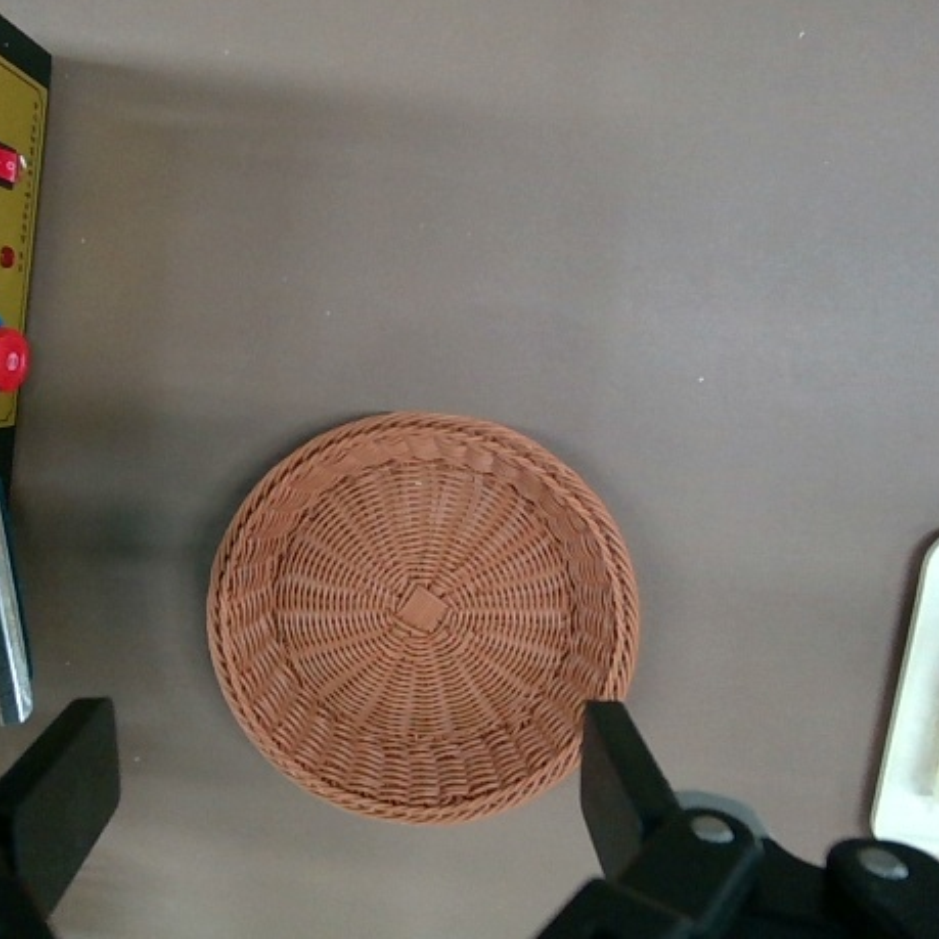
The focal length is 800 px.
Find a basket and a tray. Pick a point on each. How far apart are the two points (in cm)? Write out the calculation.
Basket: at (426, 610), depth ≈ 57.5 cm
Tray: at (925, 776), depth ≈ 59.2 cm
Difference across the image ≈ 39.7 cm
Depth difference = 59.2 - 57.5 = 1.7 cm
Straight-line distance = √(difference across the image² + depth difference²) = √(39.7² + 1.7²) = 39.7 cm
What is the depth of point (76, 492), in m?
0.588
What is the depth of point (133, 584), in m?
0.597
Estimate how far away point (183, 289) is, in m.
0.563
